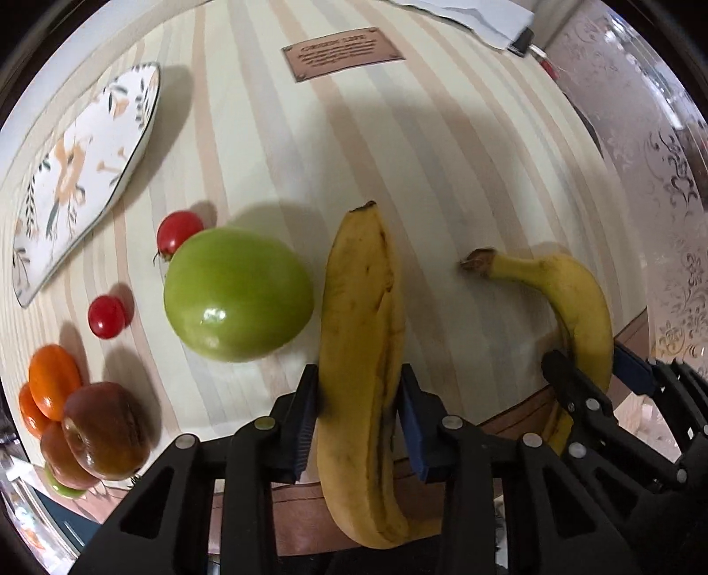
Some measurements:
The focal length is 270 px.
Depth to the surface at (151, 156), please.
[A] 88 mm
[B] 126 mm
B
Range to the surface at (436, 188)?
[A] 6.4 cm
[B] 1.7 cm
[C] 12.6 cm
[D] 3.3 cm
C
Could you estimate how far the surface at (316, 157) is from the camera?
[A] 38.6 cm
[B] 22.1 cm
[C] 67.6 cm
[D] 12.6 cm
D
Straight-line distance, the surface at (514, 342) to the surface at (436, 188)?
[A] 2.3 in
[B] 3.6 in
B
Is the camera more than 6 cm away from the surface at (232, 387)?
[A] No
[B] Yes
B
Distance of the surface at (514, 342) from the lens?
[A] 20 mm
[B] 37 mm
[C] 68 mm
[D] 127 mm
D
